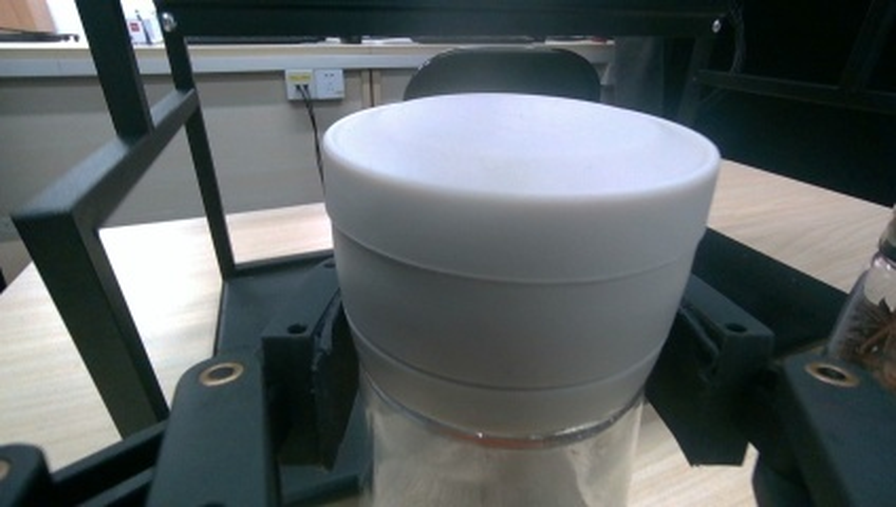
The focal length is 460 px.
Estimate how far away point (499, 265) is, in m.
0.054
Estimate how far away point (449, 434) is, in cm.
7.1
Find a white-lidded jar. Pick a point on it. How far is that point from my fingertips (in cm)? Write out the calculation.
Where the fingertips would meet: pixel (487, 285), depth ~ 11.4 cm
White-lidded jar: pixel (518, 263), depth ~ 5.3 cm
Forward = object depth - fingertip depth = 5.3 - 11.4 = -6.1 cm
Right of the fingertips ~ -0.1 cm
Down from the fingertips ~ -0.7 cm
Straight-line distance = sqrt(forward**2 + right**2 + down**2) = sqrt((-6.1)**2 + (-0.1)**2 + (-0.7)**2) = 6.1 cm
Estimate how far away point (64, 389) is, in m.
0.291
